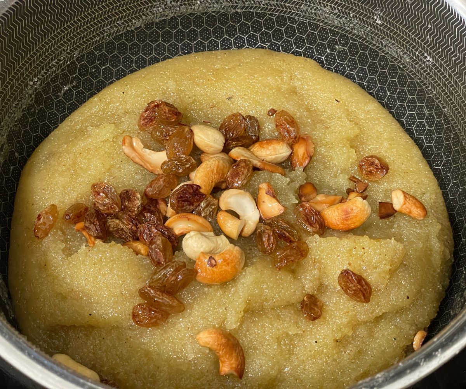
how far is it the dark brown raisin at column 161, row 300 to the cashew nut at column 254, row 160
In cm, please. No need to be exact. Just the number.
7

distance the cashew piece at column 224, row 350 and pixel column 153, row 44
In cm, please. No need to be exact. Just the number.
16

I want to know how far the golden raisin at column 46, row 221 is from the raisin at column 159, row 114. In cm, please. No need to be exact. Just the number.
6

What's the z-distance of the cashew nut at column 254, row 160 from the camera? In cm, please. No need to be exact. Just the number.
29

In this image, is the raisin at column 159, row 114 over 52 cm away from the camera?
No

